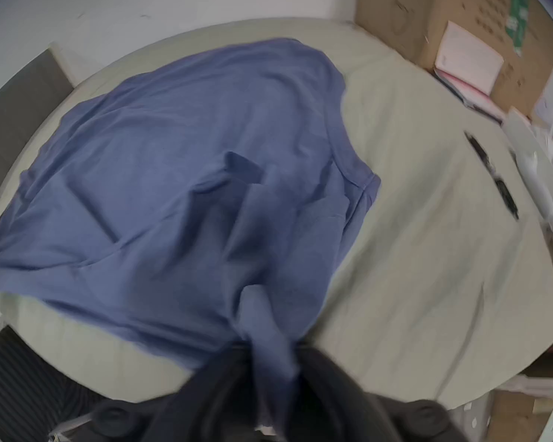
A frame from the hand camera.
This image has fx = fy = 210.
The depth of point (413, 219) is 15.2cm.
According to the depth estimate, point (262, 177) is 17.1cm from the camera.
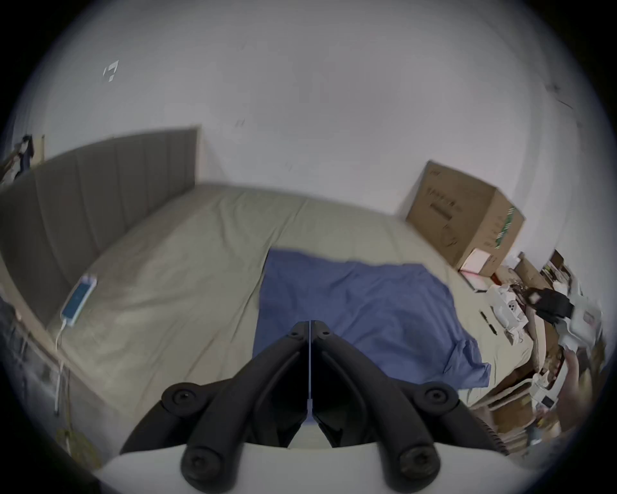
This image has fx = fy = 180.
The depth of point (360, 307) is 43.1cm.
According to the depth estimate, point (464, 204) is 73.3cm from the camera.
